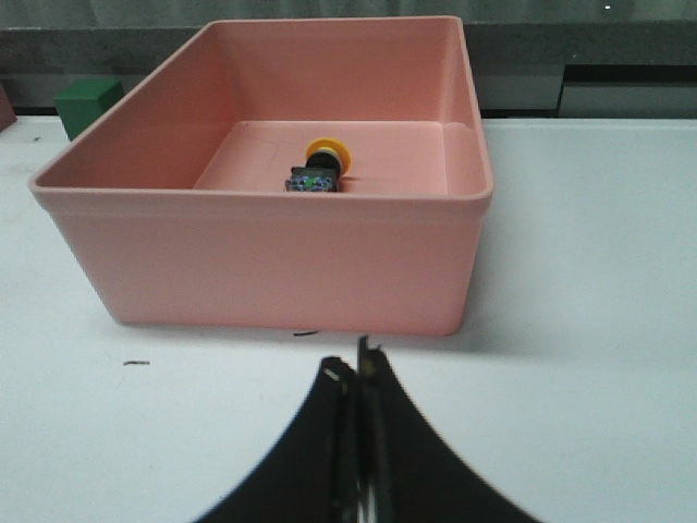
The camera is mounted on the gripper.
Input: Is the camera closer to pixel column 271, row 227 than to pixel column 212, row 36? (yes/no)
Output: yes
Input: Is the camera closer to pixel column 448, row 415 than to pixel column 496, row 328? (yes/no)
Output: yes
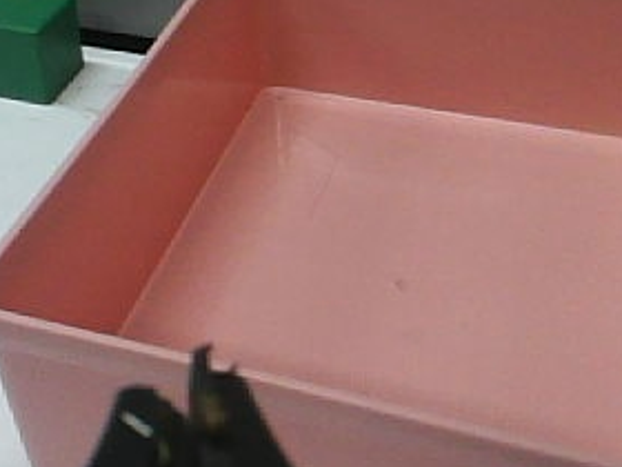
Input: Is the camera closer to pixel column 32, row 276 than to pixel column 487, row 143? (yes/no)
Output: yes
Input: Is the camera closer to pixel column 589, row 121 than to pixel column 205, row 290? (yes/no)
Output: no
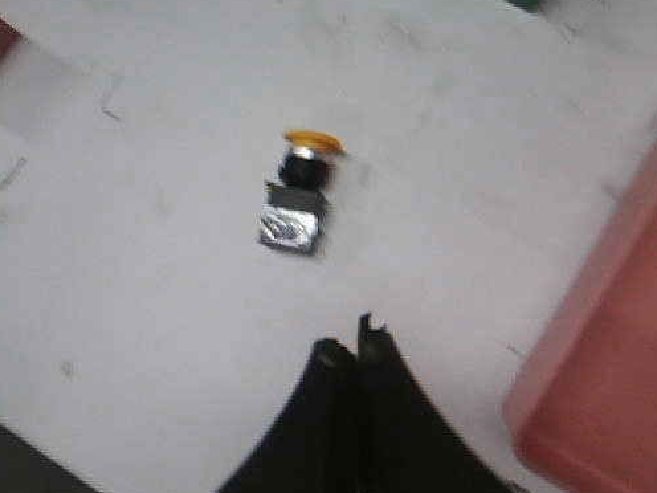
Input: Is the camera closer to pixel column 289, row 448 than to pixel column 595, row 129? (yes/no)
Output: yes
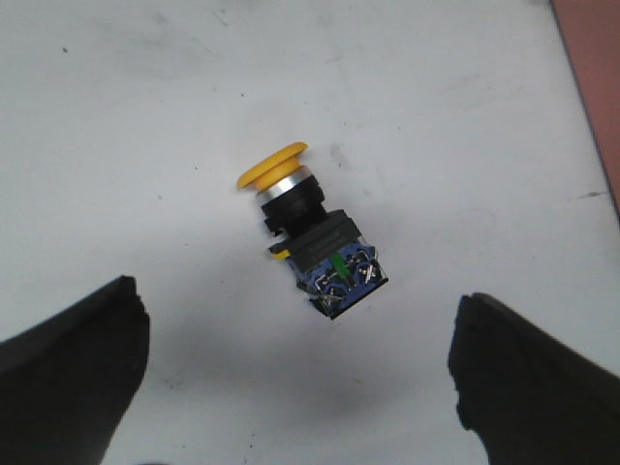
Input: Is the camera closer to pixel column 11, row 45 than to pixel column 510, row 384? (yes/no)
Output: no
